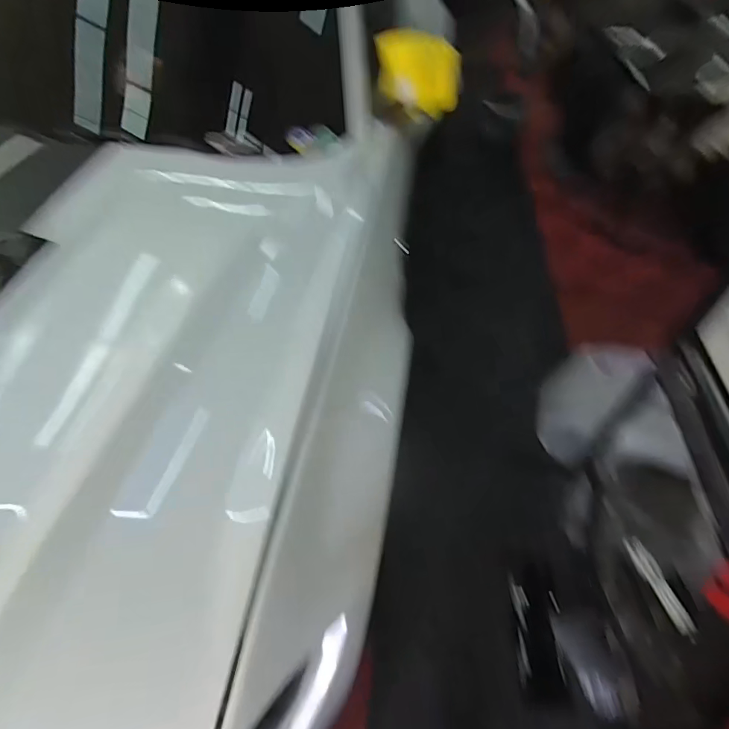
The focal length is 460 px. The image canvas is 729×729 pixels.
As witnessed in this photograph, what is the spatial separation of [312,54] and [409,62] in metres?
1.037

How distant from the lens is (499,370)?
1685mm

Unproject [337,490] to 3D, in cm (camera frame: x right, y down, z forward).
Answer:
(-4.4, 20.6, 74.4)

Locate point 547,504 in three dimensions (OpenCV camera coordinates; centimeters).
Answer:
(60.2, 46.0, 150.3)

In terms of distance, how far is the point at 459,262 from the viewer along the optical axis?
1808mm

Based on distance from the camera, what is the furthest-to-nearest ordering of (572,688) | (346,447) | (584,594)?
(584,594), (572,688), (346,447)

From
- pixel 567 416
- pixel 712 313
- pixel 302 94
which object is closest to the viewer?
pixel 712 313

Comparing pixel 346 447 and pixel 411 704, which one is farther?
pixel 411 704

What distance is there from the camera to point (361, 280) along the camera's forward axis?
947 mm

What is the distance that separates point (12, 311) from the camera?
2.623 feet

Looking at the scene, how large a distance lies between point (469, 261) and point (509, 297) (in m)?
0.213

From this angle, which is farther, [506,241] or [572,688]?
[506,241]

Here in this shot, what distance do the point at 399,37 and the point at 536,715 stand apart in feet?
6.033

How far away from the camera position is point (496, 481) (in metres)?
1.522

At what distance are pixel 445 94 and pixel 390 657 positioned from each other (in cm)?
158.6

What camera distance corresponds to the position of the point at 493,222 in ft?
6.266

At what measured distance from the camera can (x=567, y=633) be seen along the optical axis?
125.5 centimetres

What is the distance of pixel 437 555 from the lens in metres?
1.381

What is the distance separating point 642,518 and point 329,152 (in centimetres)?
132.1

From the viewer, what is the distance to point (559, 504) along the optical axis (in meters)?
1.496

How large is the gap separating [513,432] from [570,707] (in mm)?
783

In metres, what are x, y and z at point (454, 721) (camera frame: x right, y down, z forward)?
(0.226, 0.898, 1.149)

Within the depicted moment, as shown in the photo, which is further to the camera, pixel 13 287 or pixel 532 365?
pixel 532 365
